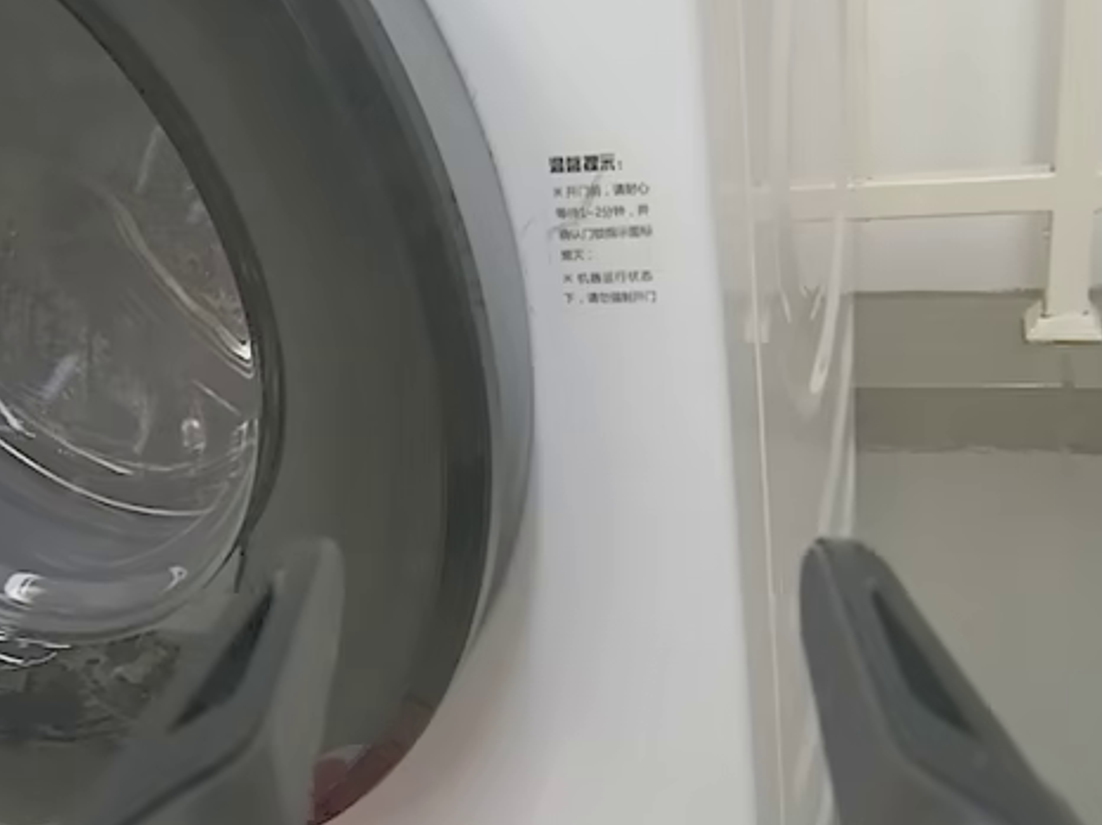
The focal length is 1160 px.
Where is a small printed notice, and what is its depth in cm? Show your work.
Location: (592, 187)
Endpoints: (603, 154), (603, 306)
Size in pixels = 306 - 154 = 152 px
Physical size ≈ 4.4 cm
Distance from the camera = focal length * physical size / size in pixels = 1160 * 4.4 / 152 = 33.6 cm
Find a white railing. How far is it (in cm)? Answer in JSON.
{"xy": [1086, 187], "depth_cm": 95.9}
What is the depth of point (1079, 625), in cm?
81.0
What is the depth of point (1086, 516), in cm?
93.6
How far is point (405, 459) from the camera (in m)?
0.33
